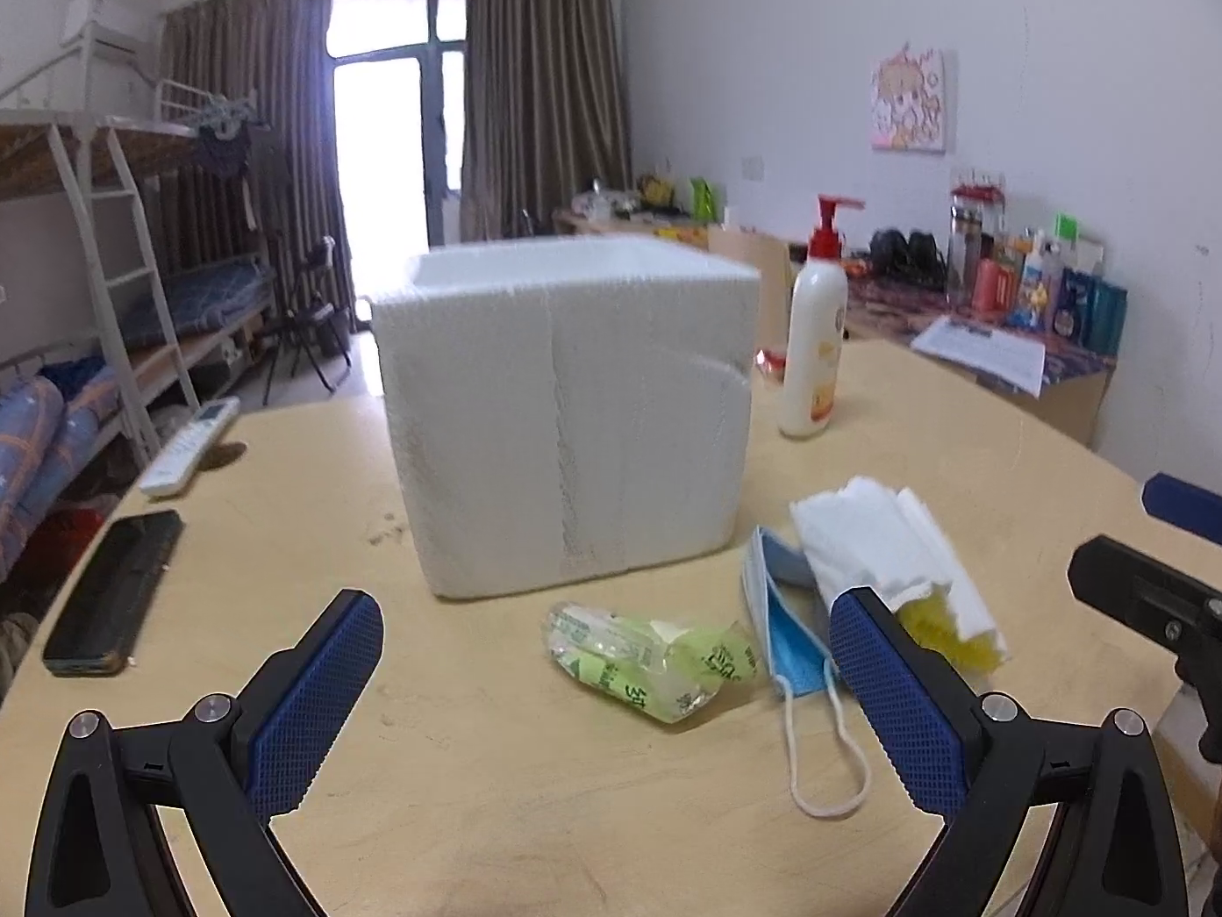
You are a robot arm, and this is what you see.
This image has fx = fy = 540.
Input: Tell me the width of the white foam box at pixel (568, 388) in the real world. Report lengths in inches. Number only.
Output: 6.7
Input: From the blue face mask at pixel (797, 657), how far is the white remote at pixel (178, 462), in inches? Number only.
Output: 19.6
